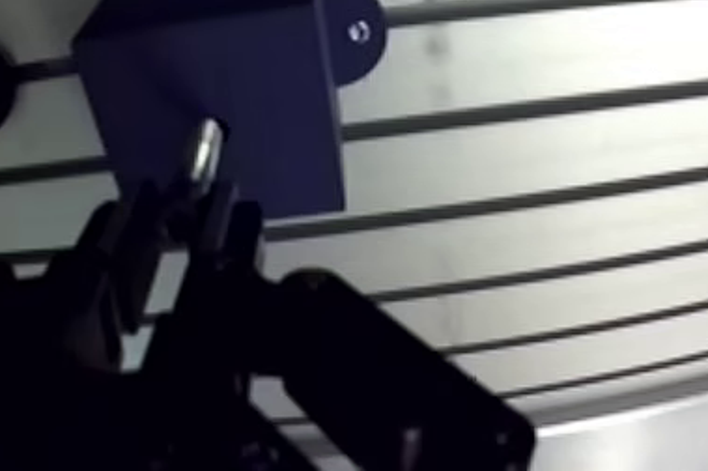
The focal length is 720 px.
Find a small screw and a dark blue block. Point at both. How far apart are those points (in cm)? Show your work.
Small screw: pixel (359, 30), depth: about 26.8 cm
Dark blue block: pixel (202, 38), depth: about 20.6 cm
Gap in the image plane: about 5.1 cm
Depth gap = 26.8 - 20.6 = 6.2 cm
Straight-line distance = sqrt(gap in the image plane^2 + depth gap^2) = sqrt(5.1^2 + 6.2^2) = 8.0 cm
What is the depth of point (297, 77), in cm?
21.3
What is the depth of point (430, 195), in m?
0.32
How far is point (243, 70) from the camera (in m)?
0.21
